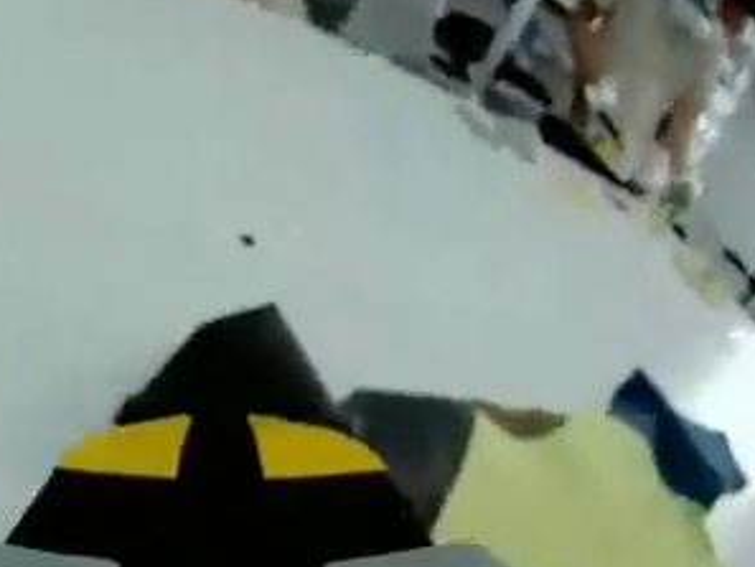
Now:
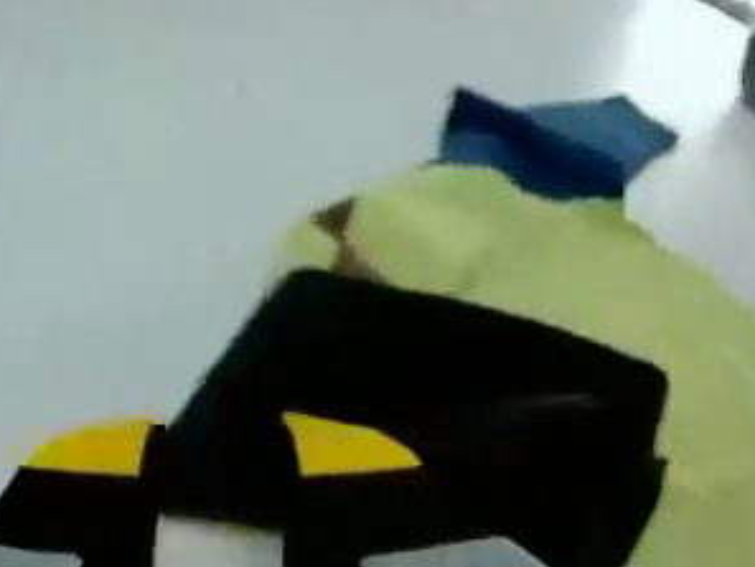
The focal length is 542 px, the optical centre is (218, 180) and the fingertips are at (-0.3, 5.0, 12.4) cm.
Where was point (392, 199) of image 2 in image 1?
[590, 432]
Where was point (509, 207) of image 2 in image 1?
[647, 478]
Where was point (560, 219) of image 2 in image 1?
[669, 505]
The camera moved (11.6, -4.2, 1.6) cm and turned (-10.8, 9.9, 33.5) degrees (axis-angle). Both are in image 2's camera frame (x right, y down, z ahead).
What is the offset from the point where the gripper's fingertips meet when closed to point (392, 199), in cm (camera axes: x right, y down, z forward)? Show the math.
In image 1: (590, 432)
Lens distortion: too large to triangulate
Depth ≈ 26.7 cm
Right of the camera ≈ 8.9 cm
Down from the camera ≈ 1.0 cm
Offset = (right, down, depth) − fingertips = (8.9, 1.0, 26.7) − (-0.3, 5.0, 12.4) = (9.2, -4.0, 14.3) cm
If I closed now, would that point be between the fingertips? no
